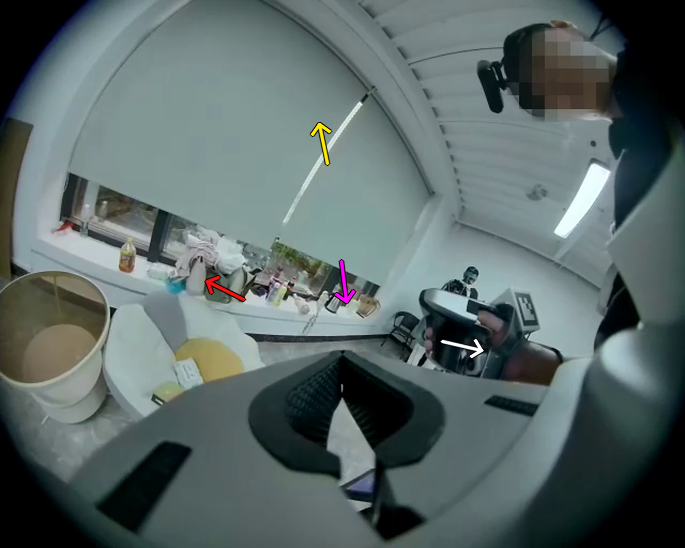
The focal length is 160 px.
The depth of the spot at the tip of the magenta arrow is 217.0 centimeters.
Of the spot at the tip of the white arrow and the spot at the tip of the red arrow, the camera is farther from the spot at the tip of the red arrow.
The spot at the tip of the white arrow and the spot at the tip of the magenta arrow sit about 202.5 centimeters from each other.
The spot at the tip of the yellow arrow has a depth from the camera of 99.1 centimeters.
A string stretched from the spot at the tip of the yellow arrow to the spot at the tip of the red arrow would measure 142.0 centimeters.
